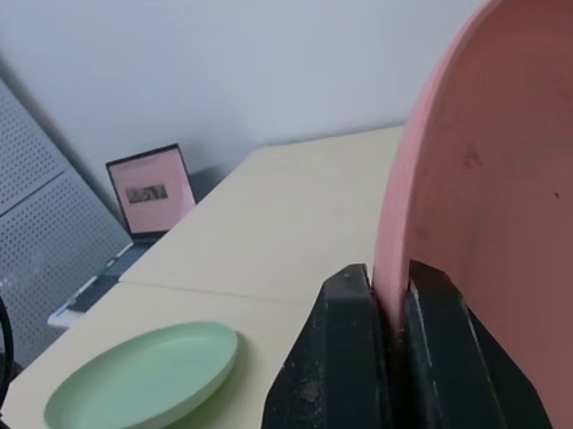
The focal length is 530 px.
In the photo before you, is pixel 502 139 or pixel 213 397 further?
pixel 213 397

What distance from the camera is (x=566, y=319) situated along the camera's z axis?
13.6cm

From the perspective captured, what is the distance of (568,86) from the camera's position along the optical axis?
15.1 centimetres

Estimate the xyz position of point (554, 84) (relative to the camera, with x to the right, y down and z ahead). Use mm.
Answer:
(77, -38, 148)

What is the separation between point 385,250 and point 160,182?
1.10 meters

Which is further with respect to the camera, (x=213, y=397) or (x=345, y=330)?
(x=213, y=397)

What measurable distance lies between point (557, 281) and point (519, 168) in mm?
32

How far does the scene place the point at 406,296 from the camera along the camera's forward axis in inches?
3.02

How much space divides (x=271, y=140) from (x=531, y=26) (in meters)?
0.85

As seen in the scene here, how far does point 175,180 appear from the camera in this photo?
1121mm

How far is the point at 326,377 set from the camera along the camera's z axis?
65 mm

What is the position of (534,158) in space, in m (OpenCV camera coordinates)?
(0.070, -0.016, 0.145)

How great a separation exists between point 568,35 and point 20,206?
139.9 centimetres

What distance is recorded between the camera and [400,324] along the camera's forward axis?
76mm

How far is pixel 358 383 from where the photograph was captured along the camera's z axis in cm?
6.4

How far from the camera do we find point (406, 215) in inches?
3.15

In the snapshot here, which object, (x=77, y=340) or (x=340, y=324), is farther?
(x=77, y=340)
